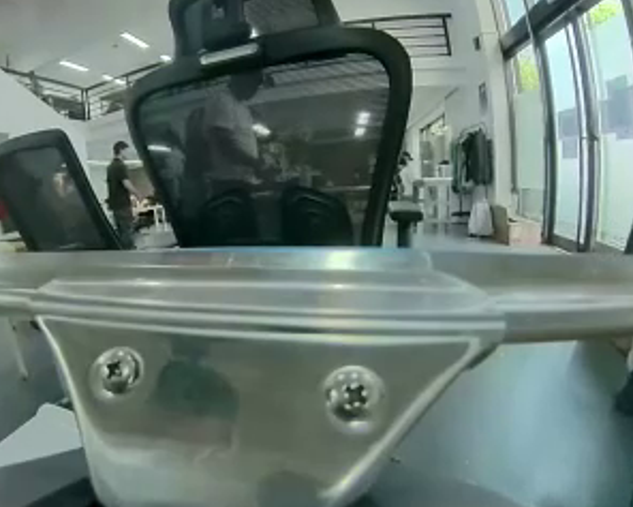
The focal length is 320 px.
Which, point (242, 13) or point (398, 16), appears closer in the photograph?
point (242, 13)

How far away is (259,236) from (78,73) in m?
6.728

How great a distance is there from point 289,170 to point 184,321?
21.14 inches

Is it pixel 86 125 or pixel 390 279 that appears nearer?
pixel 390 279

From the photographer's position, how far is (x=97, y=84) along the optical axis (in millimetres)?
4808

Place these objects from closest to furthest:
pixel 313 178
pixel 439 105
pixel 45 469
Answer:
pixel 45 469 < pixel 313 178 < pixel 439 105

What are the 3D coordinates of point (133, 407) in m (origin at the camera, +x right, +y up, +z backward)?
(-0.034, -0.031, -0.053)

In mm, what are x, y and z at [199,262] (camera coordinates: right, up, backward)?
(-27, -2, -72)

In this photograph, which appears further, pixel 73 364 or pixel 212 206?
pixel 212 206

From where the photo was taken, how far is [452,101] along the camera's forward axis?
16.996 ft

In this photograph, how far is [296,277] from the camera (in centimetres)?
6.9

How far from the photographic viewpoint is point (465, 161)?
4.782 m

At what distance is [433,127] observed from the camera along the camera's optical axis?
542.3 centimetres

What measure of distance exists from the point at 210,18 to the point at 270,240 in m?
0.405

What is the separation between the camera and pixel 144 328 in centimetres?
5.7

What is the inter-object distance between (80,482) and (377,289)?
0.079m

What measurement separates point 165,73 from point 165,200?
253 millimetres

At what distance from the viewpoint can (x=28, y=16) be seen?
3.534 meters

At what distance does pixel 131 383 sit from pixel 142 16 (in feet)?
22.299

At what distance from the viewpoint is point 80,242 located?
710 mm

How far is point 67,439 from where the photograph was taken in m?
0.315

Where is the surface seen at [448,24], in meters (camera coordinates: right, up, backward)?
(2.330, 3.621, -4.819)

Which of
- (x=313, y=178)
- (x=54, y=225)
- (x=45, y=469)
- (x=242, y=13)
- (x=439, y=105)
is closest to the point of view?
(x=45, y=469)
